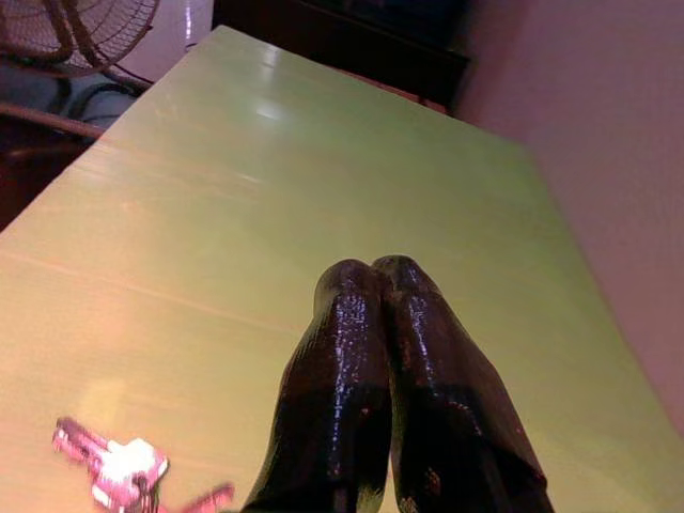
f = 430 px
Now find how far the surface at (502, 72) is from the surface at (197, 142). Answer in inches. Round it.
26 inches.

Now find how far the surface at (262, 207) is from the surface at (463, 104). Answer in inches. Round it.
28 inches.

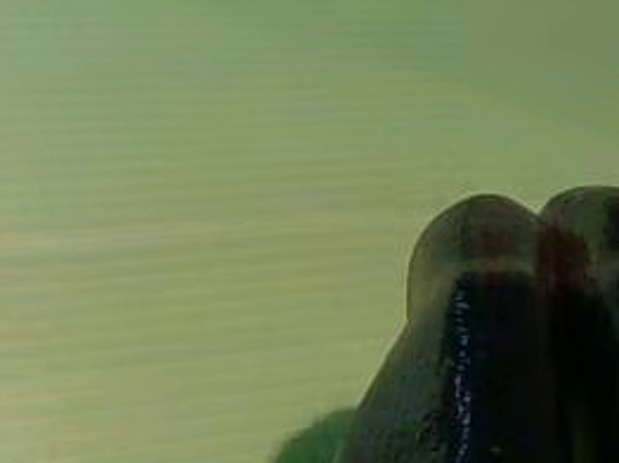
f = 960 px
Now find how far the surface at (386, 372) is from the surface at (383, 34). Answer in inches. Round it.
4 inches.

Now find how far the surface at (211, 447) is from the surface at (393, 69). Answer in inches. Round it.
3 inches.

